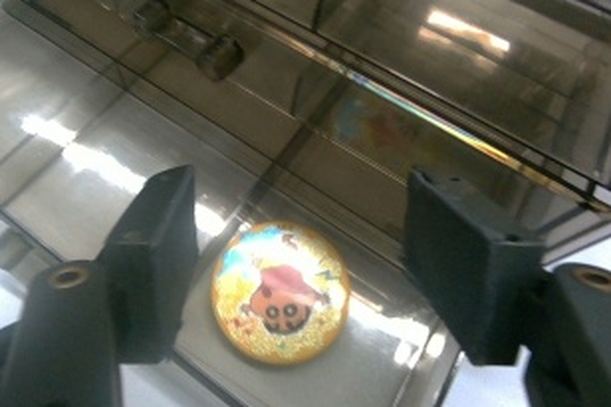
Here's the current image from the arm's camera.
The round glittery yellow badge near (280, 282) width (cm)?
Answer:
4.4 centimetres
